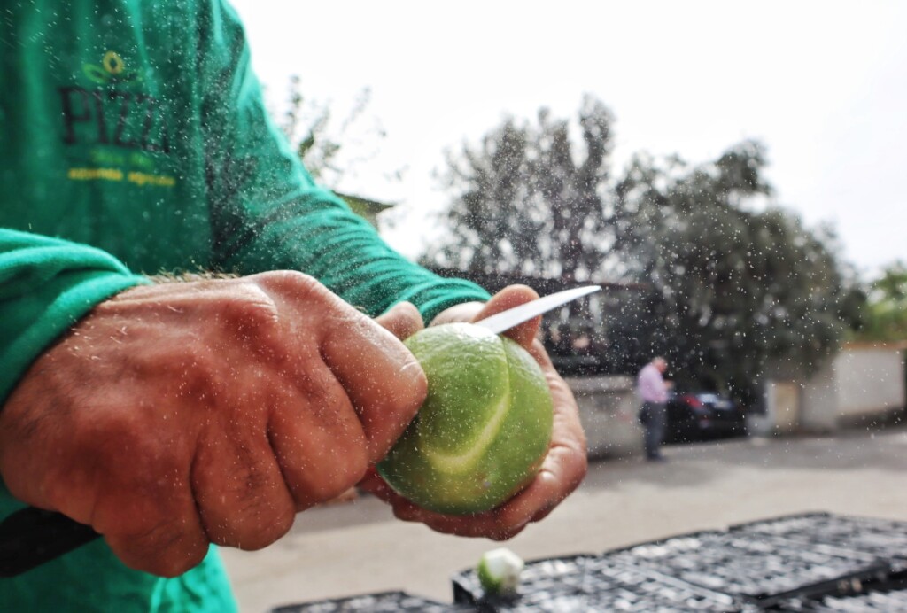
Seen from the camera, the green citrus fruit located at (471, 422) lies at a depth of 41.8 centimetres.
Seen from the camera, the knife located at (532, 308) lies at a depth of 40.8 centimetres.
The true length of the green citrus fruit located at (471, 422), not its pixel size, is 8.1 centimetres.
